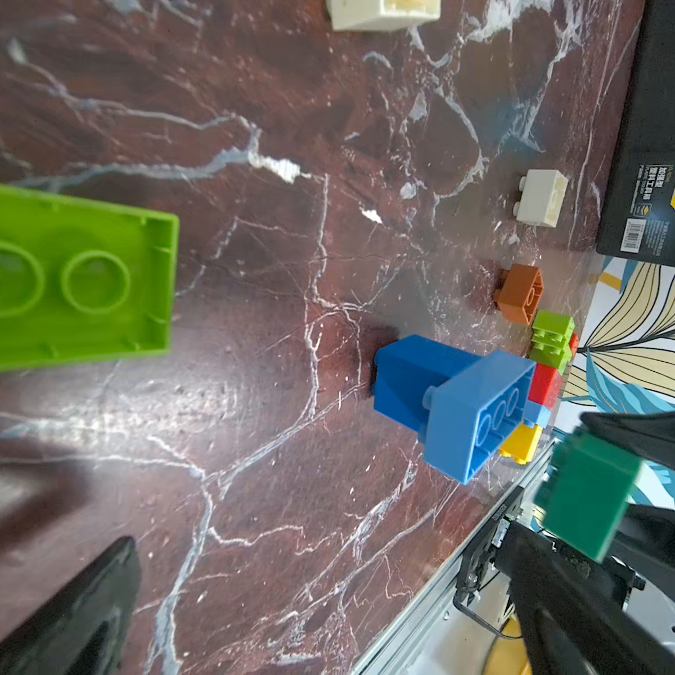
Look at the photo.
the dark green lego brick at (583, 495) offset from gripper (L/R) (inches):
right 3.5
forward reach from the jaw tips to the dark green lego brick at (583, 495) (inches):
1.2
